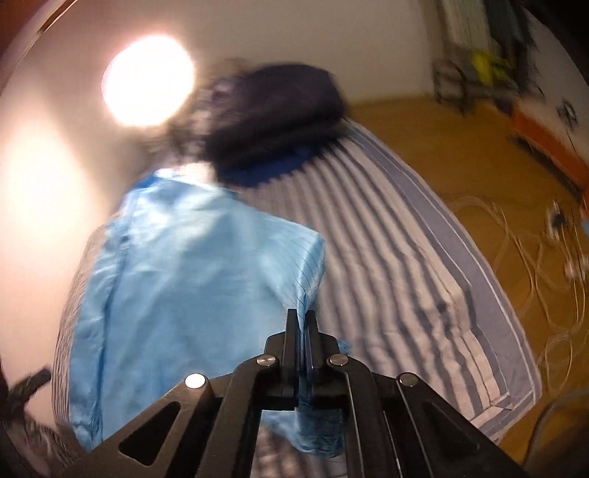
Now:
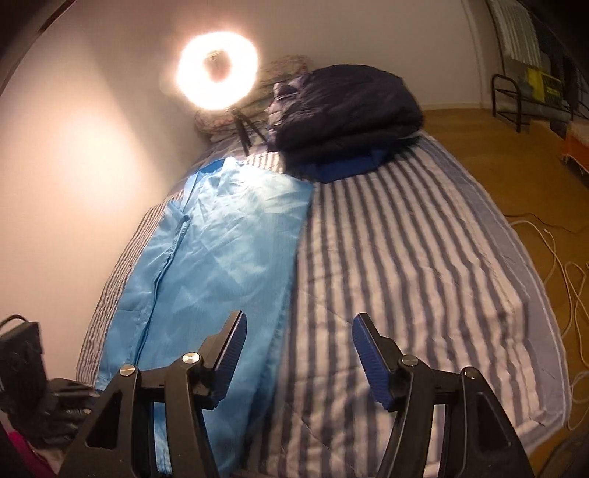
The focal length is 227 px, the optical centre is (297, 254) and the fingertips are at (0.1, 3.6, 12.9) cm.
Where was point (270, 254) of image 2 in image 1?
[203, 266]
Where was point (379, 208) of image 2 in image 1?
[304, 208]
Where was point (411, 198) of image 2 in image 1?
[338, 194]
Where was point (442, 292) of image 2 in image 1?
[373, 288]
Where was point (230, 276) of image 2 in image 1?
[172, 291]
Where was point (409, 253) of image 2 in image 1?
[338, 251]
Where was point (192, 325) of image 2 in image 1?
[145, 346]
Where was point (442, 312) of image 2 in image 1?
[375, 309]
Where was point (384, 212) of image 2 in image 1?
[310, 211]
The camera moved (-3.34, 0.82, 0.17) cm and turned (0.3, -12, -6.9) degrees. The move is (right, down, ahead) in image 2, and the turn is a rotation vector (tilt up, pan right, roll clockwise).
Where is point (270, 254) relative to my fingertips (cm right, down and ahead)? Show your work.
Match in image 1: (203, 266)
Lens distortion: too large to triangulate
Depth by eye ≈ 32.1 cm
Right of the camera = (x − centre x) × depth / focal length = (270 − 297) × 32.1 / 227 = -3.8 cm
Down from the camera = (y − centre y) × depth / focal length = (254 − 254) × 32.1 / 227 = 0.0 cm
Offset = (right, down, depth) − fingertips = (-3.8, 0.0, 32.1) − (0.1, 3.6, 12.9) = (-3.9, -3.6, 19.2) cm
Between the fingers? no
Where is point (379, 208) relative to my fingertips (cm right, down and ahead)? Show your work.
Match in image 1: (304, 208)
Lens distortion: too large to triangulate
Depth by eye ≈ 30.7 cm
Right of the camera ≈ 11.9 cm
Down from the camera ≈ -6.6 cm
Offset = (right, down, depth) − fingertips = (11.9, -6.6, 30.7) − (0.1, 3.6, 12.9) = (11.8, -10.2, 17.8) cm
Between the fingers? no
